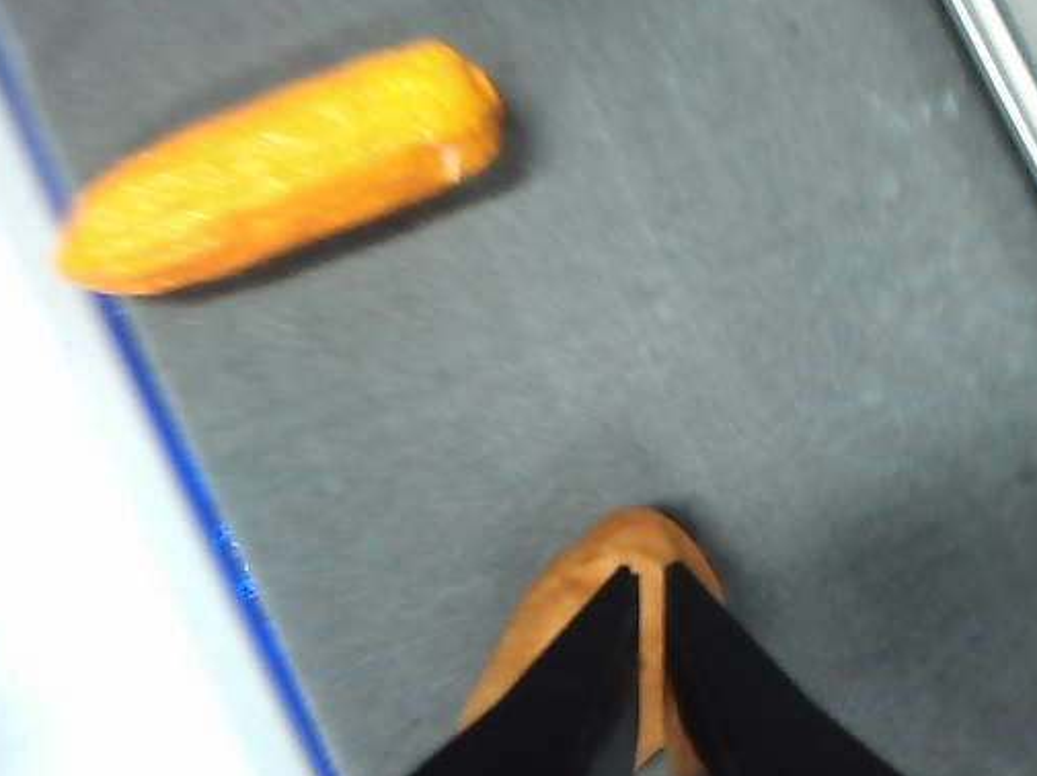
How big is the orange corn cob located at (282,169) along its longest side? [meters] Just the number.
0.139
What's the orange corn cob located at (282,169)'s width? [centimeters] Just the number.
4.4
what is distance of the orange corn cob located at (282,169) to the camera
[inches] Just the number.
10.7
